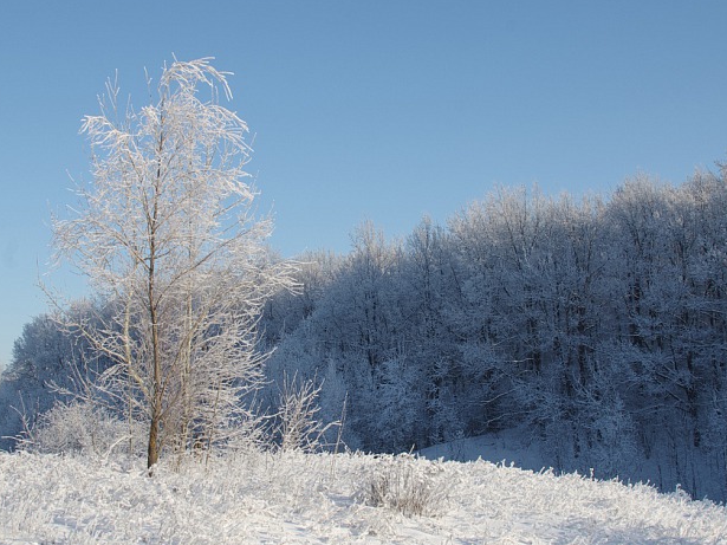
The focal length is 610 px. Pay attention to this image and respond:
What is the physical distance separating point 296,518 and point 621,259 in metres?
29.7

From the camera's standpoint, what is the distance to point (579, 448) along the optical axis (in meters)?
29.5

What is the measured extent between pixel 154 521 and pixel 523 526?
14.8 feet

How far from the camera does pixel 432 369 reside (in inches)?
1498

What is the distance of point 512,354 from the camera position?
115 ft

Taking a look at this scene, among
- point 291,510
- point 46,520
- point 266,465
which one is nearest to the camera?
point 46,520

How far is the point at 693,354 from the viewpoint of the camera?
2997cm

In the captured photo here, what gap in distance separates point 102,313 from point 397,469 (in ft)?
18.8

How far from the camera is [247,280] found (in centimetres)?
950

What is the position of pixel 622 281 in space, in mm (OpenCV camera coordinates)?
(13701, 529, 32337)

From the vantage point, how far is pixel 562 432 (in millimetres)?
30410

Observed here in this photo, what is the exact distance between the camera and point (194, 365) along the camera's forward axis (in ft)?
32.1

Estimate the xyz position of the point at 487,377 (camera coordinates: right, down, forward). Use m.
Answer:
(7.60, 6.48, 37.08)

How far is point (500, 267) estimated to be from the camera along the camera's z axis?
3601 centimetres

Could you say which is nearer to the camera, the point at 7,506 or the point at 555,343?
the point at 7,506

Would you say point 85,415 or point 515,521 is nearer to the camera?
point 515,521

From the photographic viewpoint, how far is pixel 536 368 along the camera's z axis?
113 feet

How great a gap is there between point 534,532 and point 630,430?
76.2 ft

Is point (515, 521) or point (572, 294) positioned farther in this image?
point (572, 294)

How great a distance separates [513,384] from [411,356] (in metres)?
8.19

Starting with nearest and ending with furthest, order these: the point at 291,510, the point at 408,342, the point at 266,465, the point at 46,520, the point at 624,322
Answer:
the point at 46,520, the point at 291,510, the point at 266,465, the point at 624,322, the point at 408,342

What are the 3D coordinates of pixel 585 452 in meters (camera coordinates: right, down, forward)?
(10.38, 8.42, 28.20)

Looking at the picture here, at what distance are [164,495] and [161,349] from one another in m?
3.51
